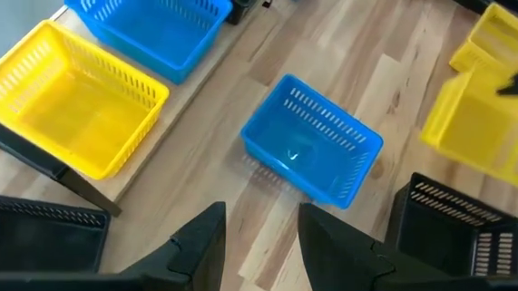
Question: Between saying the yellow basket seen at [60, 91] is on the photo's right and saying it is on the photo's left, which is accurate, the first or the second?
Options: the second | the first
Answer: the second

Question: If the image were mistakenly rotated a full 360 degrees, which side of centre would the yellow basket seen at [60, 91] land on, left or right?
Options: right | left
Answer: left

